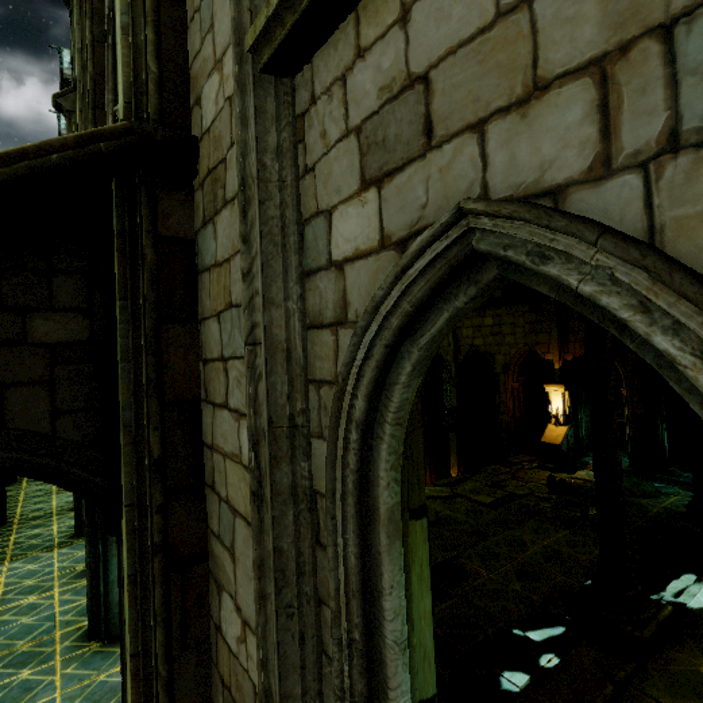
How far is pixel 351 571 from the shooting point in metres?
2.58

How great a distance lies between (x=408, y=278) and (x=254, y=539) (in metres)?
1.97

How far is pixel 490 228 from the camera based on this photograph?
1.57m

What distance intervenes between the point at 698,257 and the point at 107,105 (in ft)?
33.9

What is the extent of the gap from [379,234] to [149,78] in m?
2.82

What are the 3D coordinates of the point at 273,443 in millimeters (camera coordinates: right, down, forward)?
(-494, 586, 2896)

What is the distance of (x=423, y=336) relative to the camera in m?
2.14

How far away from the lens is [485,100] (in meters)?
1.56

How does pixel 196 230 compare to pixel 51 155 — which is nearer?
pixel 51 155

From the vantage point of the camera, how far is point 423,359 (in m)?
2.24

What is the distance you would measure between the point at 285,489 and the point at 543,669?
7.05 metres

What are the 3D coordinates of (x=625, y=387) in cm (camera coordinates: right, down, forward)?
(1040, 135, 1568)

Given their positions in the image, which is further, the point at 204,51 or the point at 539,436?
the point at 539,436

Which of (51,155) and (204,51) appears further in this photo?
(204,51)

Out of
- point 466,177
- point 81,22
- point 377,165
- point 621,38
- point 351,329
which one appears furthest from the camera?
point 81,22

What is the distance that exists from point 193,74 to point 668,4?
369 centimetres

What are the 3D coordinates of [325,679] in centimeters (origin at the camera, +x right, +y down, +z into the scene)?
(-14, 206, 288)

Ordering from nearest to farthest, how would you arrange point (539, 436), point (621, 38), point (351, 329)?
1. point (621, 38)
2. point (351, 329)
3. point (539, 436)

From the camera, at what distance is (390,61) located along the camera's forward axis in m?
2.00

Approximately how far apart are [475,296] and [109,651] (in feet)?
32.3

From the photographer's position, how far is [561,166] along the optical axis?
1.32 meters

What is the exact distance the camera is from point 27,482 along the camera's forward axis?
2018cm

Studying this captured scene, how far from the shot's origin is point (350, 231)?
2373 mm
